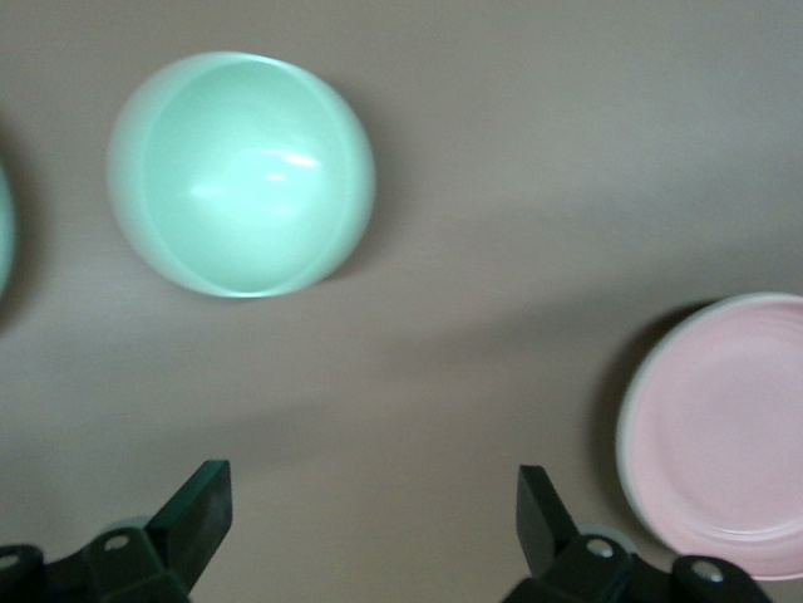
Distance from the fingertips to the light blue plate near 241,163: 234 mm.
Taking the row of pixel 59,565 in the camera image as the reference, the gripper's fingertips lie above it.
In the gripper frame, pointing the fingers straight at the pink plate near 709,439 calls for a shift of 231 mm right and 50 mm down.
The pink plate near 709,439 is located 298 mm from the end effector's fingertips.
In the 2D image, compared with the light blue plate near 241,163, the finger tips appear lower.
